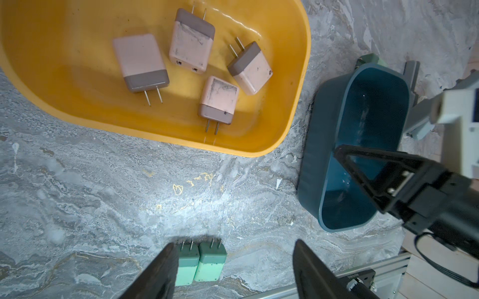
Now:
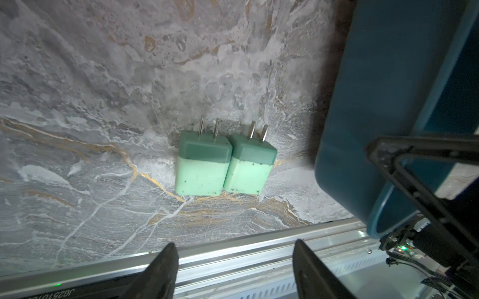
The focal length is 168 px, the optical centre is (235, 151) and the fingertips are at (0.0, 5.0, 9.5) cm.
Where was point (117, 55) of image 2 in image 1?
[141, 214]
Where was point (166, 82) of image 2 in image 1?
[165, 222]
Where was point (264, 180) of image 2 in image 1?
[220, 271]
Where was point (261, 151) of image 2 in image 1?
[216, 256]
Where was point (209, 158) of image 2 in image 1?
[186, 265]
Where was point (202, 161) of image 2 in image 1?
[182, 267]
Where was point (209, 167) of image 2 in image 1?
[186, 269]
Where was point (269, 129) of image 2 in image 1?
[224, 237]
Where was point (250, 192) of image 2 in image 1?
[211, 280]
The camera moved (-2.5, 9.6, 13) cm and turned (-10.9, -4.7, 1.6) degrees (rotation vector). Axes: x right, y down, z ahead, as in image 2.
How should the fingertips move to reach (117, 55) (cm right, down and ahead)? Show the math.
Same point in image 1: (141, 214)
Lens distortion: small, but non-square pixels can throw off triangulation
Depth ~ 11.0 cm
Right of the camera ~ -7.8 cm
Down from the camera ~ -5.9 cm
From the fingertips = (right, down, depth) - fingertips = (-7.8, -5.9, 11.0) - (0.0, 5.0, 9.5) = (-7.8, -10.9, 1.5) cm
Is that point where the fingertips would close? no
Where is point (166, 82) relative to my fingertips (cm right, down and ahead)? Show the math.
Same point in image 1: (165, 222)
Lens distortion: small, but non-square pixels can throw off triangulation
Depth ~ 12.4 cm
Right of the camera ~ -5.2 cm
Down from the camera ~ -4.8 cm
From the fingertips = (right, down, depth) - fingertips = (-5.2, -4.8, 12.4) - (0.0, 5.0, 9.5) = (-5.2, -9.8, 2.9) cm
Is that point where the fingertips would close? no
